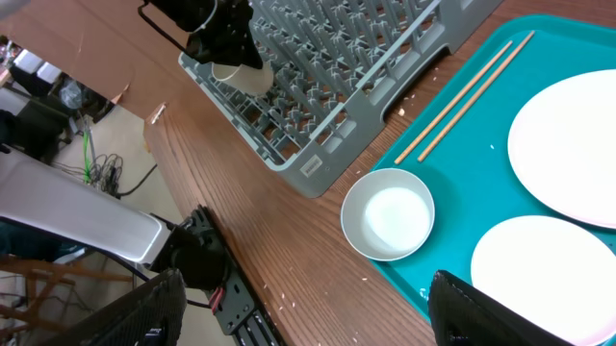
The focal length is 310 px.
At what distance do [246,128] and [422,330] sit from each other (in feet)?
1.26

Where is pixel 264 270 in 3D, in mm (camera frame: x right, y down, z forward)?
(-67, 161, 508)

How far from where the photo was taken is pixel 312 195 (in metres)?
0.50

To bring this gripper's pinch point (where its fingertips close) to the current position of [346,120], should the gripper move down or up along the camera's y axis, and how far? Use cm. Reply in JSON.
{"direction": "up", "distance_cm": 10.7}

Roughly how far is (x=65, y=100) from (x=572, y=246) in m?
3.92

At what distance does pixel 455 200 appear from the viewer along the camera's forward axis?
15.83 inches

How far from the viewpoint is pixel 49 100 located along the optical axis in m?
3.36

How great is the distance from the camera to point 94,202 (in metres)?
0.34

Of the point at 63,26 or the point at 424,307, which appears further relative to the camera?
the point at 63,26

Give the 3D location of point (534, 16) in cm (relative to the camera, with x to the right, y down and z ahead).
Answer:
(31.9, -21.6, 43.0)

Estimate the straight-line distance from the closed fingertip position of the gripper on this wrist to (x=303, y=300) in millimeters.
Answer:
391

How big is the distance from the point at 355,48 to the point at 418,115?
18.1 cm

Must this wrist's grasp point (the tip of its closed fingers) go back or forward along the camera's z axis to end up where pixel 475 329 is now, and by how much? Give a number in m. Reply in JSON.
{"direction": "back", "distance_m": 0.026}

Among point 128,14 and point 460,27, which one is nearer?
point 460,27

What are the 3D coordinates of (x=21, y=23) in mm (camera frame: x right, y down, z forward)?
(-568, -297, 622)

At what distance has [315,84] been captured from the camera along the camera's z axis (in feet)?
1.96

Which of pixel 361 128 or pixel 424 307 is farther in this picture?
pixel 361 128

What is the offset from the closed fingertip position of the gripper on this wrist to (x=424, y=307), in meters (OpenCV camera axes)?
(0.141, 0.125, 0.271)

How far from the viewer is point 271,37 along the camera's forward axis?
2.284 ft

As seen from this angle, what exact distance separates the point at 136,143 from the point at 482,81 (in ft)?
9.27

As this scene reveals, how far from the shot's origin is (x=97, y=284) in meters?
2.09

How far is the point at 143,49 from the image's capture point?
0.77 meters

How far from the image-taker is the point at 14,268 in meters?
1.70

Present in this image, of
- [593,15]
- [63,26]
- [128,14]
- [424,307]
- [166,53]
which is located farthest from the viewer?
[166,53]

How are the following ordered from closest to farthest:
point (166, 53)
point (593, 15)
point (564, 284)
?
1. point (564, 284)
2. point (593, 15)
3. point (166, 53)

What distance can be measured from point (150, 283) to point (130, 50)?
2.757 ft

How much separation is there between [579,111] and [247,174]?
509 millimetres
